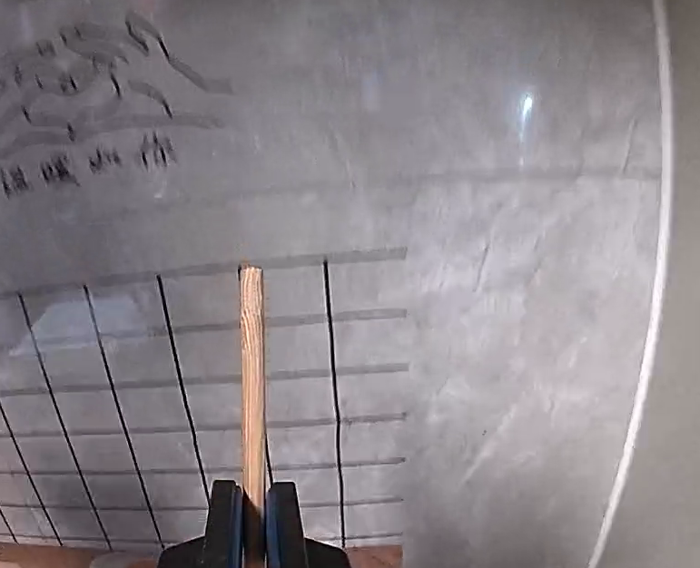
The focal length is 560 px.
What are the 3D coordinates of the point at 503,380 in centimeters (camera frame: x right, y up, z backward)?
(8.5, -5.0, -29.4)

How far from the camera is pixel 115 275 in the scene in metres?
0.263

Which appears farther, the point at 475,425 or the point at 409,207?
the point at 475,425

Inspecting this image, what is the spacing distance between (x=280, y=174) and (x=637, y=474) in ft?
0.907

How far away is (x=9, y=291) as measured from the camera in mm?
261

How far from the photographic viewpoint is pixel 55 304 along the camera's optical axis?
26.6cm

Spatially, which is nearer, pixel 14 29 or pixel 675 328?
pixel 14 29

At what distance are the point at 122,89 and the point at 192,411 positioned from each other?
174 mm

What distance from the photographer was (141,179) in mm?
247

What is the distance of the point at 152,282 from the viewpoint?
0.265m

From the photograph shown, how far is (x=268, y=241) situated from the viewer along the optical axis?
262mm

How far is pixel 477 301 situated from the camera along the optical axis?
0.911 feet

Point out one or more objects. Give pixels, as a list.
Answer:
- wooden chopstick (251, 372)

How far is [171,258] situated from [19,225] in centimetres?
8.4

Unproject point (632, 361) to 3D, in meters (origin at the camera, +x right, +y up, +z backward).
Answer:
(0.166, -0.039, -0.295)

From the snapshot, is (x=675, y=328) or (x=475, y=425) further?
(x=475, y=425)

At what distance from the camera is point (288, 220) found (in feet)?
0.849

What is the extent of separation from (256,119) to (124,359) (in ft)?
0.472
